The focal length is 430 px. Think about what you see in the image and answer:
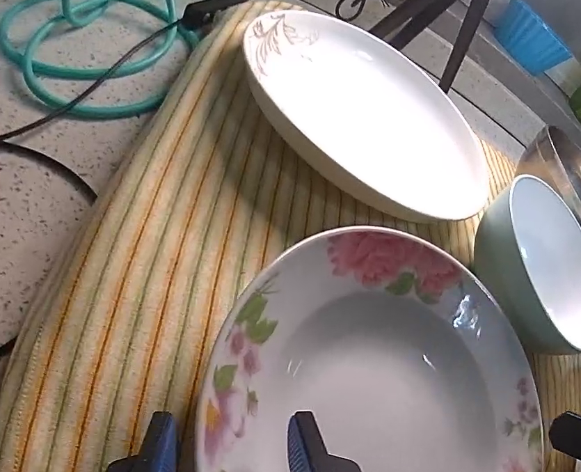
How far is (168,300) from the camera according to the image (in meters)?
0.159

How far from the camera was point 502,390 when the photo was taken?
0.189 meters

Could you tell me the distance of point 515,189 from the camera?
0.748ft

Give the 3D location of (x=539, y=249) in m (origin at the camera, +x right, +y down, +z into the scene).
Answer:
(0.169, 0.002, 0.256)

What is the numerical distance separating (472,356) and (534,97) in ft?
1.537

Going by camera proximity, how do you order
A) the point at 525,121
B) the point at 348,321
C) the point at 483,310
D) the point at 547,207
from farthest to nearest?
the point at 525,121 > the point at 547,207 > the point at 483,310 > the point at 348,321

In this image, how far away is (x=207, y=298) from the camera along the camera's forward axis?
167 millimetres

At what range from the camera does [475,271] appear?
0.785ft

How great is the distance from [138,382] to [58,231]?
9.1 cm

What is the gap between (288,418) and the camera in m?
0.148

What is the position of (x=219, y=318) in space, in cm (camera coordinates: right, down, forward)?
(-2.8, 3.2, 16.5)

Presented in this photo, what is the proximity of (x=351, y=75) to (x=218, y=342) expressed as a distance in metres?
0.248

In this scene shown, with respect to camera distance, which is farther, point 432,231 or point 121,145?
point 432,231

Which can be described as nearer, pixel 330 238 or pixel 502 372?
pixel 330 238

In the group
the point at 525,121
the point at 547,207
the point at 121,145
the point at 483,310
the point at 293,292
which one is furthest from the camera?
the point at 525,121

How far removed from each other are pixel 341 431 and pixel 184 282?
0.290 feet

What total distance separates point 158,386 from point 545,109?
60.0 centimetres

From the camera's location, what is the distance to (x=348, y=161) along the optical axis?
9.91 inches

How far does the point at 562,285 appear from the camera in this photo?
0.249 meters

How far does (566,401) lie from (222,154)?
292 mm

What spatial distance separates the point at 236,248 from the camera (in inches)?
7.33

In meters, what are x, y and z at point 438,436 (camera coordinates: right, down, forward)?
(0.073, 0.090, 0.178)

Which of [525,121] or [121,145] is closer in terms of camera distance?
[121,145]
